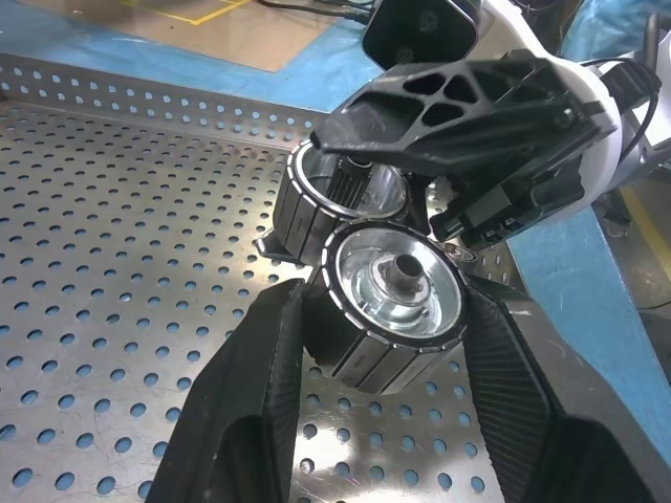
Which is farther away in this picture, the surface at (564, 386) or the surface at (663, 114)?

The surface at (663, 114)

How far into the scene is the surface at (190, 163), counting from the camera?

About 13.1 in

Which of these is closer to the viewer: the surface at (380, 16) or the surface at (295, 304)?

The surface at (295, 304)

Give me the range from the camera to the surface at (132, 105).

About 14.2 in

From where this photo was taken, how far away is the surface at (437, 415)?

About 7.9 in

how far is it the surface at (132, 105) to the surface at (380, 16)

About 10.9 in

